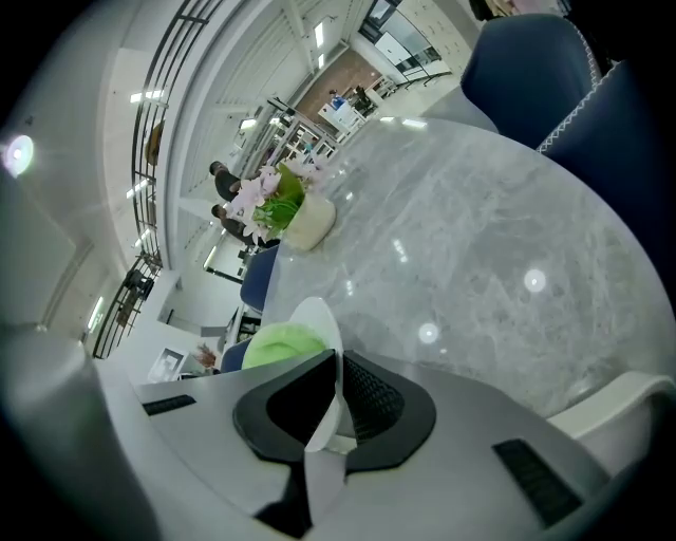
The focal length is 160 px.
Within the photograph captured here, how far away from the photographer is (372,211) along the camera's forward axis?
26.4 centimetres

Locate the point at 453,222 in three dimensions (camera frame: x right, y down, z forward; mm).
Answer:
(116, -58, 145)

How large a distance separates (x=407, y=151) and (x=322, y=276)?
0.29m

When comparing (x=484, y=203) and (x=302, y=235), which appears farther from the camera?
(x=302, y=235)

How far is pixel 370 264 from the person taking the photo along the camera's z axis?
0.734 ft

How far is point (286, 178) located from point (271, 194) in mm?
47

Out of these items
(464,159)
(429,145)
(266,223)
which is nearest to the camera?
(464,159)

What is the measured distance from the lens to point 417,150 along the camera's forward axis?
0.731 ft

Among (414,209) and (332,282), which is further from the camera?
(332,282)

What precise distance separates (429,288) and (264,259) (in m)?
0.78

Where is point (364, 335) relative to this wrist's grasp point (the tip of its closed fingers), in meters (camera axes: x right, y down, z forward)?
(0.033, 0.017, 0.081)

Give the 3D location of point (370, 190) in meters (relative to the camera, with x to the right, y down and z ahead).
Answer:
(0.053, -0.173, 0.295)

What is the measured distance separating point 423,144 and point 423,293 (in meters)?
0.27

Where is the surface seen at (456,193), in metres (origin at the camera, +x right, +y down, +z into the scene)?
(0.129, -0.095, 0.149)

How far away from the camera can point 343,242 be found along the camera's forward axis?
30.3 centimetres

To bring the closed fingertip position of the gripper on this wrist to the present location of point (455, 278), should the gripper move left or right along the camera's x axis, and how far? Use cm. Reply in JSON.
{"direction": "right", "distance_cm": 10.9}

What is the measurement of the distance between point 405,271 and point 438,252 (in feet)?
0.14

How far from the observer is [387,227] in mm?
223

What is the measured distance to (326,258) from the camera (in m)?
0.33

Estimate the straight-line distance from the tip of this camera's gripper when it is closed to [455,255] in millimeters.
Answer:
139

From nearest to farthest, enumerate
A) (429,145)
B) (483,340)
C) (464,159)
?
(483,340) < (464,159) < (429,145)

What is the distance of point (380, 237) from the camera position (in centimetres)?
22.6

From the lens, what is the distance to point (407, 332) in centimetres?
14.8

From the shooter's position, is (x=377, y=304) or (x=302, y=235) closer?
(x=377, y=304)

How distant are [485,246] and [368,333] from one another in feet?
0.50

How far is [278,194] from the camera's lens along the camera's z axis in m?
0.29
